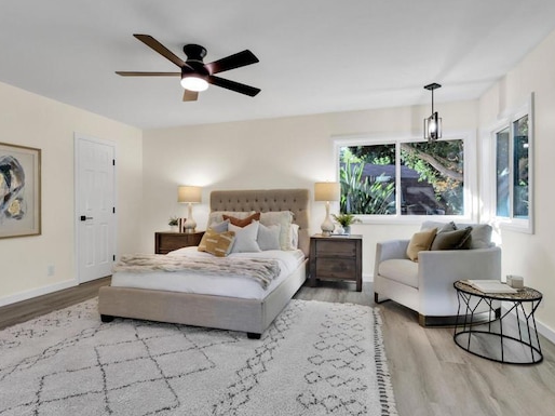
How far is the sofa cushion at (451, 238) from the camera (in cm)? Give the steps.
Opposite edges: (432, 243), (470, 236)
Physical span ~ 37.3 cm
Apparent span = sqrt((470 - 432)**2 + (243 - 236)**2) = 39 px
Focal length ~ 320 px
Depth = focal length * physical span / apparent span = 320 * 37.3 / 39 = 306.1 cm
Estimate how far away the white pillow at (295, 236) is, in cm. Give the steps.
Opposite edges: (295, 223), (295, 249)
Physical span ~ 36.1 cm
Apparent span = 249 - 223 = 26 px
Depth = focal length * physical span / apparent span = 320 * 36.1 / 26 = 444.3 cm
